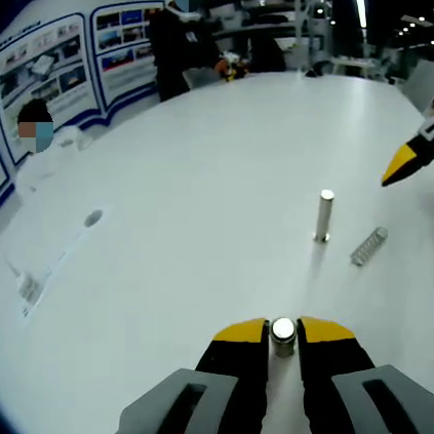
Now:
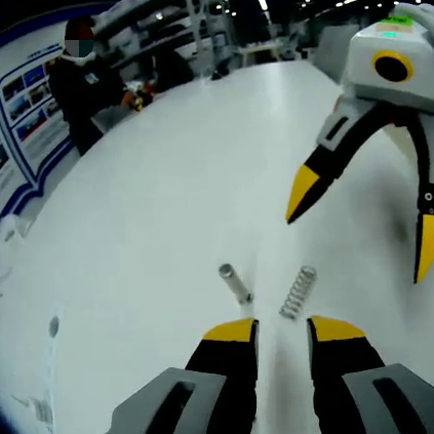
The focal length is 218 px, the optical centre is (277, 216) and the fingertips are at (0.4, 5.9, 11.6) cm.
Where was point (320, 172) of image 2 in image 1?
[417, 153]
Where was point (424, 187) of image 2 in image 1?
out of view
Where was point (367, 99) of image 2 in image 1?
out of view
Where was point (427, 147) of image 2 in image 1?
out of view
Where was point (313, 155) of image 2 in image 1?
[413, 140]
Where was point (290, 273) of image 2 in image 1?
[364, 233]
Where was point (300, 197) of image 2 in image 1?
[398, 166]
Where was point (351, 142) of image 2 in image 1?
out of view
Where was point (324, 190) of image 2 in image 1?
[417, 168]
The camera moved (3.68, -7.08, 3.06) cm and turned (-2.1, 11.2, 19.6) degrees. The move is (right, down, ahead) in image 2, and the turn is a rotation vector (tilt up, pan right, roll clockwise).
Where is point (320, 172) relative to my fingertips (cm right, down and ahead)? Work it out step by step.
Same point in image 1: (417, 153)
Lens distortion: too large to triangulate
Estimated depth ≈ 16.2 cm
Right of the camera = (x − centre x) × depth ÷ focal length = (320 − 277) × 16.2 ÷ 218 = 3.2 cm
Down from the camera = (y − centre y) × depth ÷ focal length = (172 − 216) × 16.2 ÷ 218 = -3.3 cm
Offset = (right, down, depth) − fingertips = (3.2, -3.3, 16.2) − (0.4, 5.9, 11.6) = (2.8, -9.2, 4.6) cm
Between the fingers? no
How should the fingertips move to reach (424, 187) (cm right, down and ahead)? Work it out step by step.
Same point in image 1: out of view, so can't triangulate
Estimated depth ≈ 13.0 cm
Right of the camera ≈ 10.5 cm
Down from the camera ≈ -2.1 cm
Offset = (right, down, depth) − fingertips = (10.5, -2.1, 13.0) − (0.4, 5.9, 11.6) = (10.1, -8.0, 1.4) cm
Between the fingers? no
